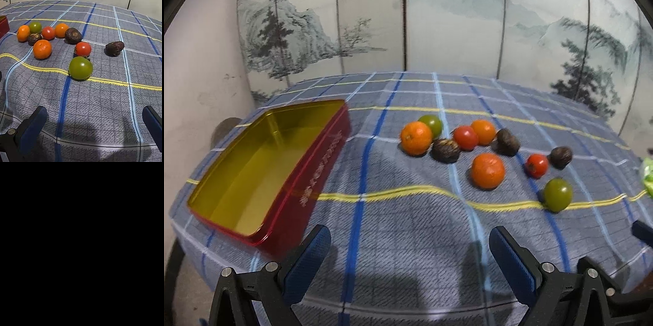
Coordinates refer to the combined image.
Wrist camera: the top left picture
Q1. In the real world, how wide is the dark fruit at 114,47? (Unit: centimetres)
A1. I'd put it at 4.0 cm.

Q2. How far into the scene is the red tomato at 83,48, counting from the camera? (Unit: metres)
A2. Its depth is about 0.208 m.

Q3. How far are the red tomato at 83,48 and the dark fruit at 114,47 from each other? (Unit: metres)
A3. Straight line: 0.063 m.

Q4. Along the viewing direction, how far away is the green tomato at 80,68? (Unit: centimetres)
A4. Looks like 16.9 cm.

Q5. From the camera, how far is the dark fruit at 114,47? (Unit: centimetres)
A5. 22.3 cm.

